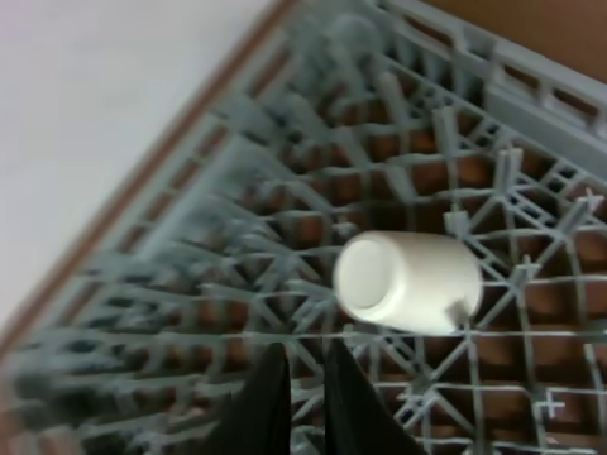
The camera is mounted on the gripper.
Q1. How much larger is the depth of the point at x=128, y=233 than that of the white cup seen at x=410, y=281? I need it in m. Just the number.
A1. 0.122

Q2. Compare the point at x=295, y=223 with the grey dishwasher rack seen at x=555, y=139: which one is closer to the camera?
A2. grey dishwasher rack seen at x=555, y=139

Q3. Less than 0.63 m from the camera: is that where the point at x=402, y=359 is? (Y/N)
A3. Y

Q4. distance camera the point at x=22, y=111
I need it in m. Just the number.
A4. 0.388

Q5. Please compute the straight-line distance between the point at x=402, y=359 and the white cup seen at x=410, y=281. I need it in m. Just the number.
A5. 0.104

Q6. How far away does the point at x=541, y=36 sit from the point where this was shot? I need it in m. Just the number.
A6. 0.352

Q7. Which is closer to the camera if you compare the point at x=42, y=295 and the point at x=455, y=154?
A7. point at x=455, y=154

